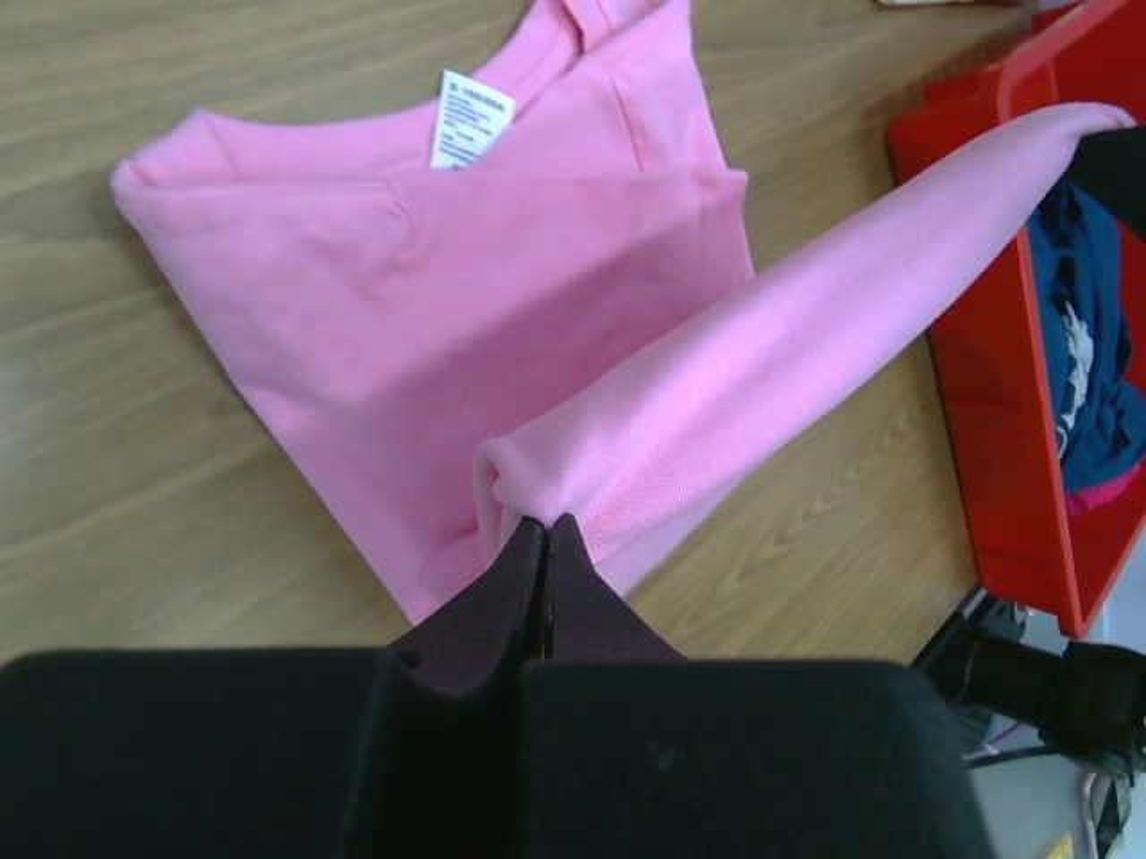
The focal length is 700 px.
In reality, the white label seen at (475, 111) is 3 cm wide.
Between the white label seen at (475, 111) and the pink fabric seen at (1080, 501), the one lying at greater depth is the pink fabric.
